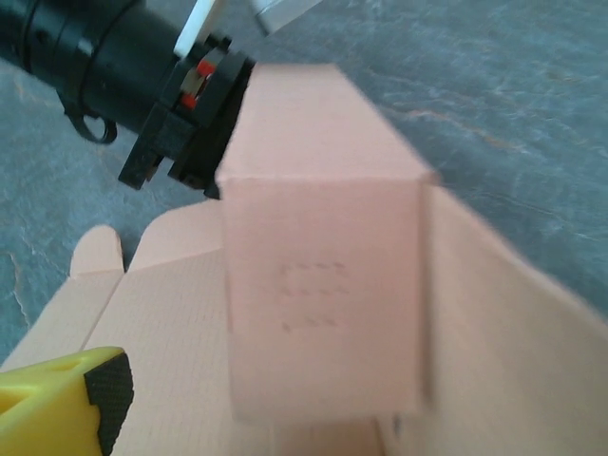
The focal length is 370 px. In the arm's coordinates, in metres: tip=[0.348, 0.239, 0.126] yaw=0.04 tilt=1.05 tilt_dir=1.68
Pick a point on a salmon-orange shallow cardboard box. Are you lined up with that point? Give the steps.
Salmon-orange shallow cardboard box: at (321, 184)
Spot straight below the gripper: (309, 364)
Error right in the picture ≈ 0.009 m
Error up in the picture ≈ 0.019 m
Picture right, in the arm's axes = (cos(yaw), sin(yaw)) = (cos(0.04), sin(0.04)) = (0.999, 0.040)
Picture up, in the arm's axes = (-sin(yaw), cos(yaw)) = (-0.040, 0.999)
Move = error right · picture right + error up · picture up = 0.009 · (0.999, 0.040) + 0.019 · (-0.040, 0.999) = (0.008, 0.019) m
Target = tip + move = (0.348, 0.239) + (0.008, 0.019) = (0.356, 0.258) m
Length of the move = √(0.008² + 0.019²) = 0.021 m
Lined up (within 0.02 m)? 0.021 ≥ 0.02, so no
